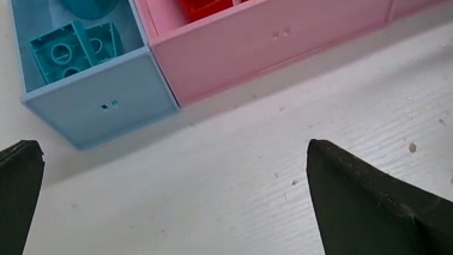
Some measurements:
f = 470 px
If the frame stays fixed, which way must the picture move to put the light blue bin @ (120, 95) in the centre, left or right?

right

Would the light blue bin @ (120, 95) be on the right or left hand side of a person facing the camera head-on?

right

